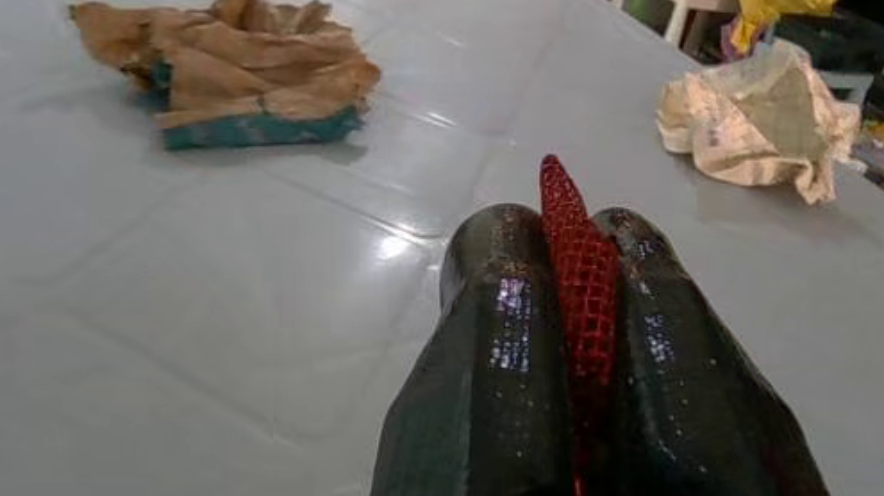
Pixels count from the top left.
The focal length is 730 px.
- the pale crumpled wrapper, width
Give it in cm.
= 11.7
